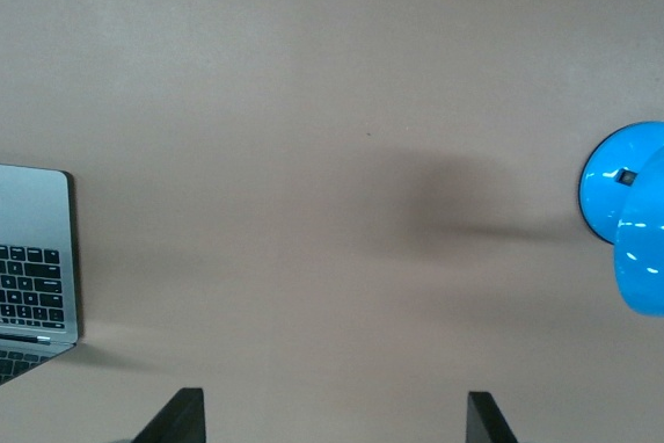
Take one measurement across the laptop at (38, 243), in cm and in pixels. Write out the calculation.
Physical size ≈ 21.8 cm
Edge pixels: (38, 168), (38, 365)
Size in the image = 365 - 168 = 197 px
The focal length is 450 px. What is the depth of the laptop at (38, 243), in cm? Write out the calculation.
Distance = focal length · physical size / size in the image = 450 · 21.8 / 197 = 49.8 cm
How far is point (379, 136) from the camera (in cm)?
48.9
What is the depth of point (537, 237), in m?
0.517
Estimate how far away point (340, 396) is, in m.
0.570
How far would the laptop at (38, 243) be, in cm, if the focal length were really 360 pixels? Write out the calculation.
Distance = focal length · physical size / size in the image = 360 · 21.8 / 197 = 39.8 cm
